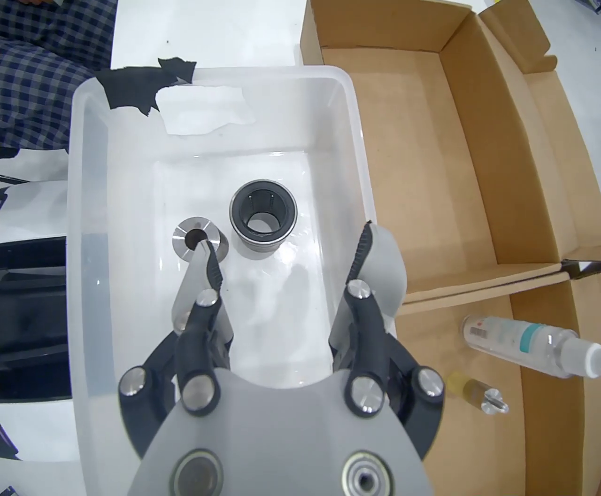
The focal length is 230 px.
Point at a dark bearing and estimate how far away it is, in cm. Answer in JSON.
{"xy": [257, 197], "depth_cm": 18.2}
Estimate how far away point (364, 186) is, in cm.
15.5
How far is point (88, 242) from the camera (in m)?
0.135
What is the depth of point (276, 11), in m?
0.284
